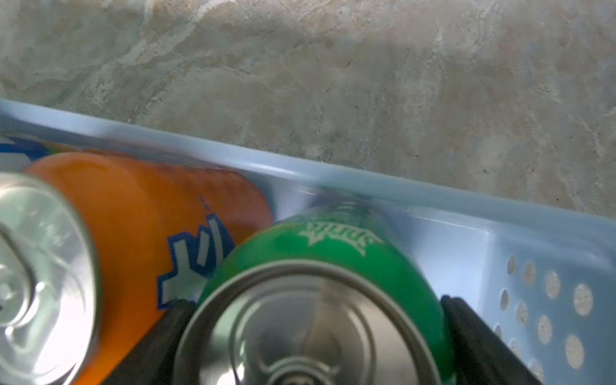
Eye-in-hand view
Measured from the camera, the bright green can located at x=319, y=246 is 72 mm away.
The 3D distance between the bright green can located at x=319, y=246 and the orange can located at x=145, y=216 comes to 54 mm.
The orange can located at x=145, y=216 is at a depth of 94 mm.
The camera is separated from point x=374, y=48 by 179 mm.
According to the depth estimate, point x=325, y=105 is 181 mm from the camera.
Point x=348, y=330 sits 67 mm from the camera.
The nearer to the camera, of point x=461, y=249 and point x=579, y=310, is point x=579, y=310.
